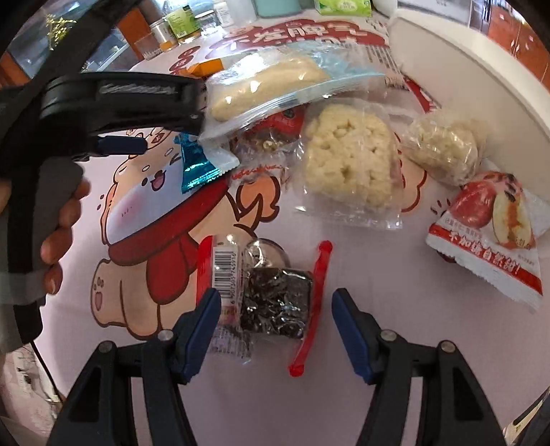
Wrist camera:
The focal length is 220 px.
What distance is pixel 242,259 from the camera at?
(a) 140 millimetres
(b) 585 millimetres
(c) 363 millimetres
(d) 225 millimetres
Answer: a
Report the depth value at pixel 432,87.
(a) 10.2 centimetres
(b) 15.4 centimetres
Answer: b
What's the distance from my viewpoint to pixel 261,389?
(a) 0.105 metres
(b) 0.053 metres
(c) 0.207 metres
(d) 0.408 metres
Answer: a
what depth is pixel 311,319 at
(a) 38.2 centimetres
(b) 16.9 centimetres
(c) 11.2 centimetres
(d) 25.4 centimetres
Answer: c
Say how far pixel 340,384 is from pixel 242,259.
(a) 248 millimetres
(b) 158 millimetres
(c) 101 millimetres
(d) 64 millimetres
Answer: c
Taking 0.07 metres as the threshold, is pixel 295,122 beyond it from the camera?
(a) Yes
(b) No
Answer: a
